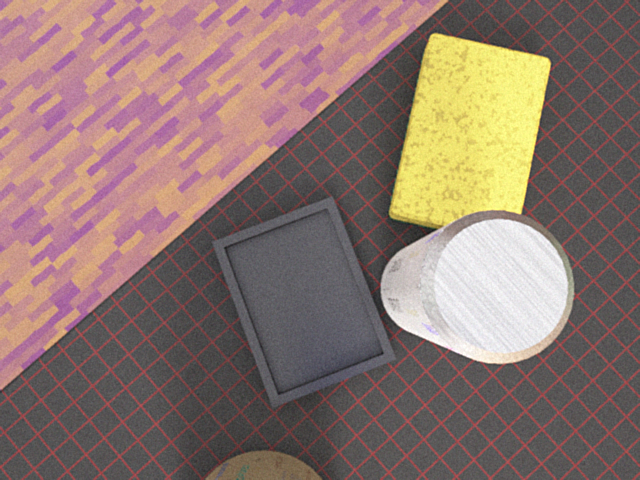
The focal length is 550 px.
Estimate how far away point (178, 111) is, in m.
1.176
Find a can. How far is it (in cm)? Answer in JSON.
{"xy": [482, 287], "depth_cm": 18.4}
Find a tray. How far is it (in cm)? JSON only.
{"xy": [303, 301], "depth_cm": 31.4}
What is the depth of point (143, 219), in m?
1.153
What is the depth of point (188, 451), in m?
0.309
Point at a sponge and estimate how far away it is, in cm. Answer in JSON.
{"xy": [468, 132], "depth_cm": 30.2}
